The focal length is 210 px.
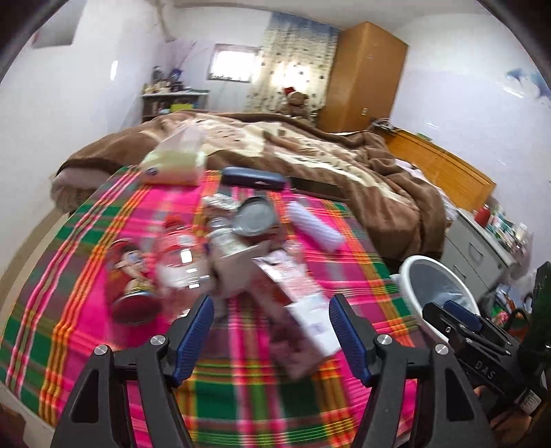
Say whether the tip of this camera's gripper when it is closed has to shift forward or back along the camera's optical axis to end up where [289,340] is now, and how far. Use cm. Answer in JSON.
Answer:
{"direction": "forward", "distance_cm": 2.9}

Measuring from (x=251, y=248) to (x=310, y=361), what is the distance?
0.402 feet

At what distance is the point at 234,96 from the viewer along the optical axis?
85.67 inches

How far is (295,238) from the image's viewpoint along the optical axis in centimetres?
34.8

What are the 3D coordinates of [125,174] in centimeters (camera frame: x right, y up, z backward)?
(-36.5, 16.7, -41.0)

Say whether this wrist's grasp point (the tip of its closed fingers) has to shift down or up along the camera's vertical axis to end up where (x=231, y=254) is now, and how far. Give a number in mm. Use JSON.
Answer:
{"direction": "up", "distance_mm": 23}

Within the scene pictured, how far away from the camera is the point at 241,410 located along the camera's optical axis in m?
0.138

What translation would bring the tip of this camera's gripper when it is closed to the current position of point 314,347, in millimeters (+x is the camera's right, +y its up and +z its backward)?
(30, -41, -6)

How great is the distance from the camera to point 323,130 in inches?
87.71

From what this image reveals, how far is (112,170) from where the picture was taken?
1.593 ft

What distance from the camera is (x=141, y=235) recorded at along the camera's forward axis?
275 mm

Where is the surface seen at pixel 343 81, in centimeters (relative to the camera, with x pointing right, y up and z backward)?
(75.4, 172.2, -170.7)

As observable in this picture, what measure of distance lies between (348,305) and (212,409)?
0.475ft

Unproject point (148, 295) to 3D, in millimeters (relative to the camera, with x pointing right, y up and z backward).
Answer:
(-112, -48, -163)

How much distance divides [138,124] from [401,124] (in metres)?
2.805

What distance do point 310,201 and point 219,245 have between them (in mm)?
295

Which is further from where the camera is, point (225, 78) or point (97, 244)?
point (225, 78)

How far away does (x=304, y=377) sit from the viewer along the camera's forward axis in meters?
0.174

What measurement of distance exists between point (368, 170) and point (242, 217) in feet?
3.441

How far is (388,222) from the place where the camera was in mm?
766

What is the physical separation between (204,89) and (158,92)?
24.04 inches

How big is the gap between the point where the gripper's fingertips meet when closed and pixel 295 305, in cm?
3.4

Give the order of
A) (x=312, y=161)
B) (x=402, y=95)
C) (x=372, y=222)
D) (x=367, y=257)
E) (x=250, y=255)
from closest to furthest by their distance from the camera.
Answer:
(x=250, y=255) < (x=367, y=257) < (x=372, y=222) < (x=312, y=161) < (x=402, y=95)

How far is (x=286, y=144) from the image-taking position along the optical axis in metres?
1.060

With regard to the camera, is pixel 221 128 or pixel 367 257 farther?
pixel 221 128

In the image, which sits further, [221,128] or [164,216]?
[221,128]

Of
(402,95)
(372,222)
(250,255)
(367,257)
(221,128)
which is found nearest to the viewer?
(250,255)
